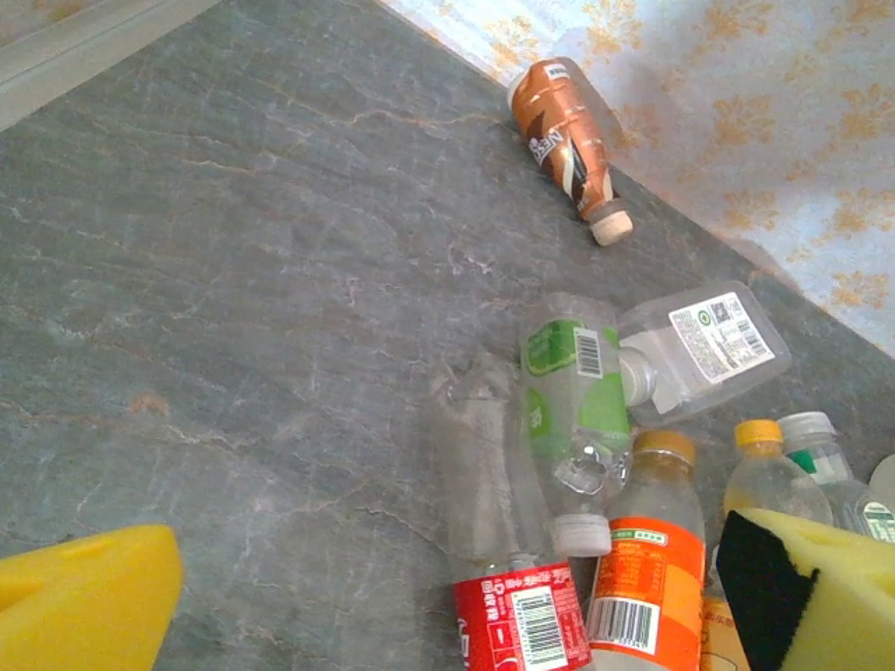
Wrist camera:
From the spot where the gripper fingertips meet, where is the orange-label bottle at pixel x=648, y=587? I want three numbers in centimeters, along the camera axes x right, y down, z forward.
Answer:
[10.8, 9.7, 19.3]
